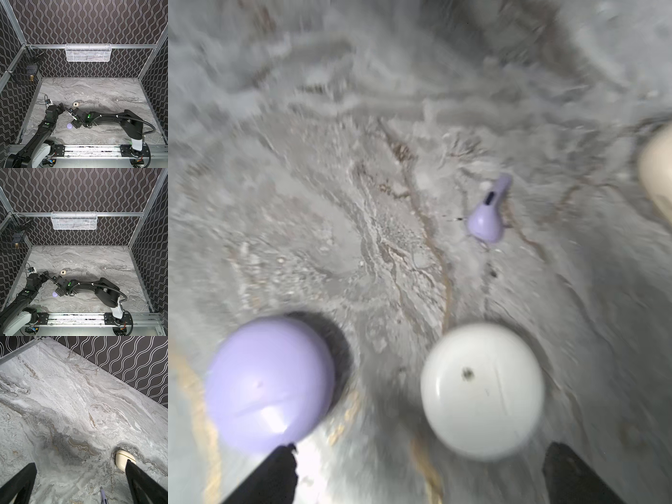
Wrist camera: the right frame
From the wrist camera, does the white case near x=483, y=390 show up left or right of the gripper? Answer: Right.
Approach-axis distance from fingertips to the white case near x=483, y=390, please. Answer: 1.4 in.
